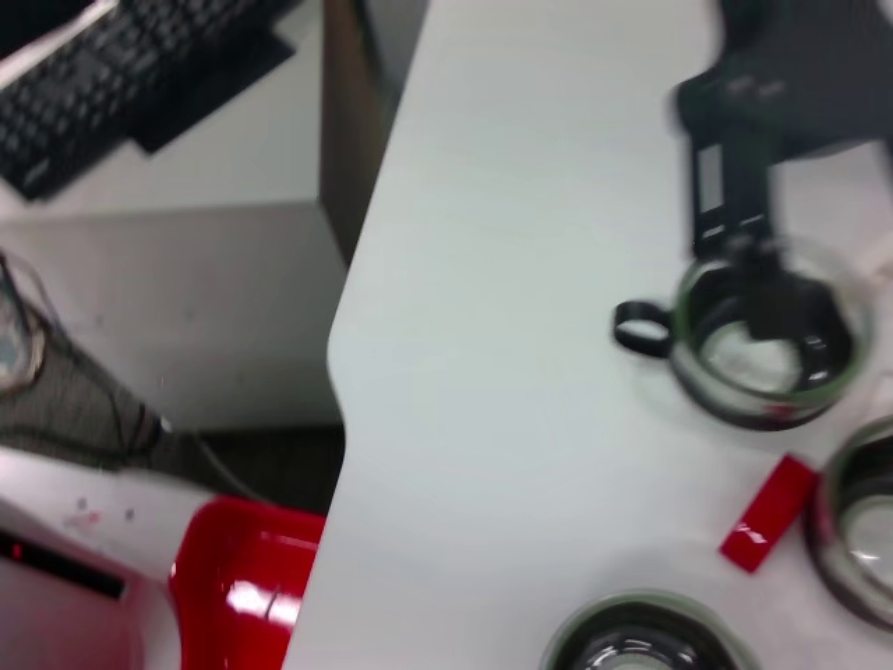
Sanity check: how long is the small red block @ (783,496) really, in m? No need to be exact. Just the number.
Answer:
0.05
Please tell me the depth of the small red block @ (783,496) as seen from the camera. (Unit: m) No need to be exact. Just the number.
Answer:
0.33
